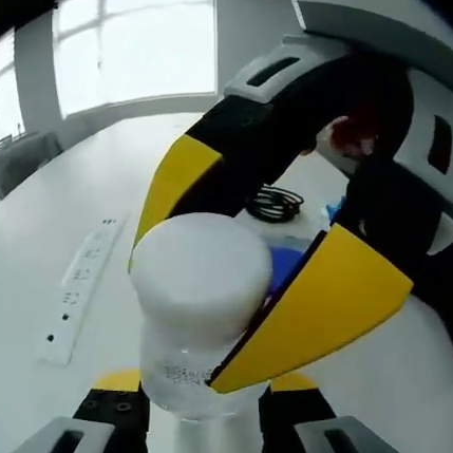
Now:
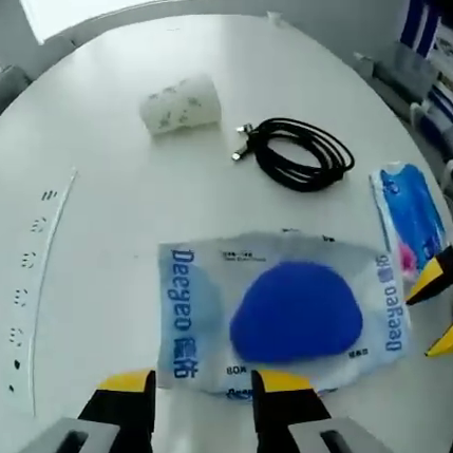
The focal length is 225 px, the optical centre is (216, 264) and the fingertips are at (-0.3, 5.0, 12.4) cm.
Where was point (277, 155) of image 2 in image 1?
[259, 205]
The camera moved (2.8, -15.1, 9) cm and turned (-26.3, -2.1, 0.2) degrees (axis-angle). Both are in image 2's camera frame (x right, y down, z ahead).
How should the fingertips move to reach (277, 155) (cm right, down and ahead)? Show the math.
Match in image 1: (259, 205)
Lens distortion: too large to triangulate
Estimated depth ~ 20.3 cm
Right of the camera ~ 6.2 cm
Down from the camera ~ -11.0 cm
From the fingertips = (right, down, depth) - fingertips = (6.2, -11.0, 20.3) - (-0.3, 5.0, 12.4) = (6.5, -16.0, 7.9) cm
Would the fingertips close on that exact spot? no
